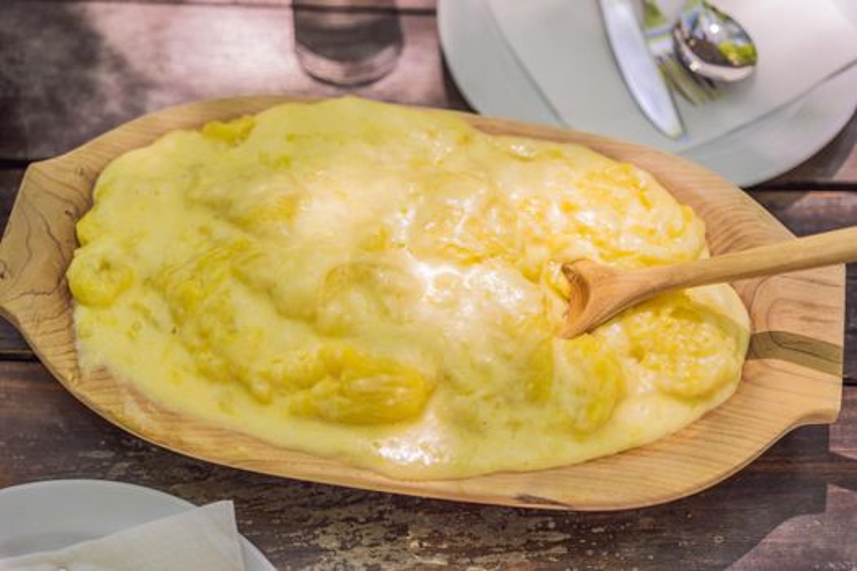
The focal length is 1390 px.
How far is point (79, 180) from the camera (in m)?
0.685
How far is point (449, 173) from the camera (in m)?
0.671
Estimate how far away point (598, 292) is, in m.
0.632
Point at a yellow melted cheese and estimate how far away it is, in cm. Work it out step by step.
Pixel: (397, 289)
Edge pixels: (79, 250), (745, 338)
Size in pixels = sqrt((745 - 79)^2 + (338 - 250)^2) = 672 px
True size: about 31.0 cm
Distance from the camera = focal length * true size / size in pixels = 1390 * 31.0 / 672 = 64.1 cm
